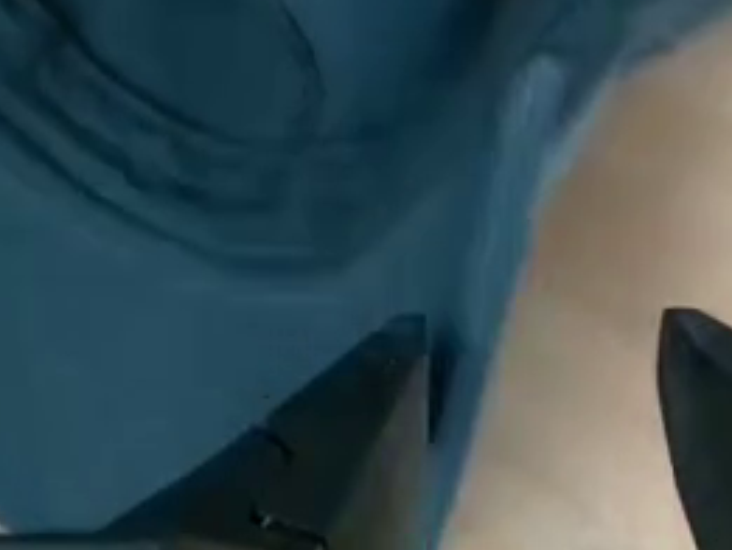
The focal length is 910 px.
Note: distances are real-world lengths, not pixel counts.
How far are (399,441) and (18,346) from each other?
17.0 cm

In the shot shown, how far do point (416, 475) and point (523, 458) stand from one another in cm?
9.3

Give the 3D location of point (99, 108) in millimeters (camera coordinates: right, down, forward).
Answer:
(-63, -40, 220)

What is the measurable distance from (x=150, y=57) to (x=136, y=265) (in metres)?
0.049

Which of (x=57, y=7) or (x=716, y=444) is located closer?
(x=716, y=444)

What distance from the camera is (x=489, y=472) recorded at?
0.183 m

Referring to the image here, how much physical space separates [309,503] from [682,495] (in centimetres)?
5.0

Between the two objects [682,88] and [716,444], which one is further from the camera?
[682,88]

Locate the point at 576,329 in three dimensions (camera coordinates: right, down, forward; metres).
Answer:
(0.041, 0.010, 0.174)

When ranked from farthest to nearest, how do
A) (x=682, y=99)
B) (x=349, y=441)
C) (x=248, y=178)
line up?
(x=248, y=178) → (x=682, y=99) → (x=349, y=441)

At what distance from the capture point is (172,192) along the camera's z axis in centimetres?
21.3

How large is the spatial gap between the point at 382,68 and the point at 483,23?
2.5cm

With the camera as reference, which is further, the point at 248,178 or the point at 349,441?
the point at 248,178

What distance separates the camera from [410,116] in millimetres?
184

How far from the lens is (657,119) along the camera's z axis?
166mm

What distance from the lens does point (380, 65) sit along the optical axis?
18.6cm

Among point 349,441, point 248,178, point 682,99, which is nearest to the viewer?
point 349,441

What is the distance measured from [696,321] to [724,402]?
16 mm

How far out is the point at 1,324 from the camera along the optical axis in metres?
0.228

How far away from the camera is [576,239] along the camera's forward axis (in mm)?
173

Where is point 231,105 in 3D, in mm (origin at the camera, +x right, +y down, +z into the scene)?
(-30, -39, 206)

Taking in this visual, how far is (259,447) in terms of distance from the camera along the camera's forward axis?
7.2 cm

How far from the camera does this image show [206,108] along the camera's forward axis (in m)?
0.209
